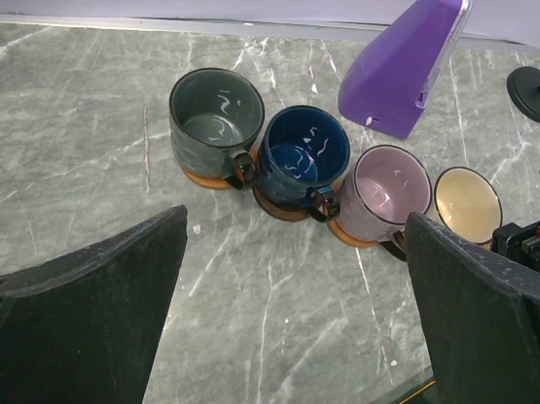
Query: Which side edge of the image, right or left, would the lilac cup at [387, 185] reach if pushed sideways along the longest route out?
Result: left
Query: If the lilac cup at [387, 185] were exchanged with the navy cup at [304, 155], would the lilac cup at [387, 185] have to travel rightward in the camera's view?
Result: no
Query: Sliding a ruler held flat across the picture from its top edge downward, which of the dark green-grey cup at [215, 105] or the lilac cup at [387, 185] does the ruler reach first?
Result: the dark green-grey cup
Query: When the navy cup at [304, 155] is spotted after the dark green-grey cup at [215, 105] during a straight side-to-side glance across the photo, toward which side, left or right, is the glance moving?
Result: right
